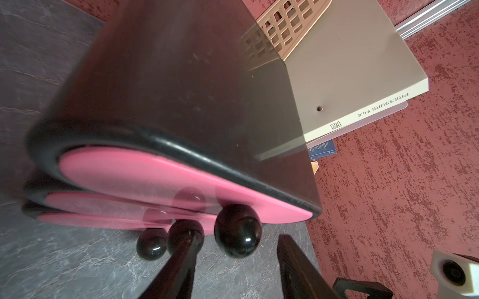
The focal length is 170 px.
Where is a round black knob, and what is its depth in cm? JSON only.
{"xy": [237, 224], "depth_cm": 9.7}
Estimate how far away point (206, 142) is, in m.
0.067
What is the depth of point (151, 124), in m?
0.052
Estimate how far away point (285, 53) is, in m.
0.301
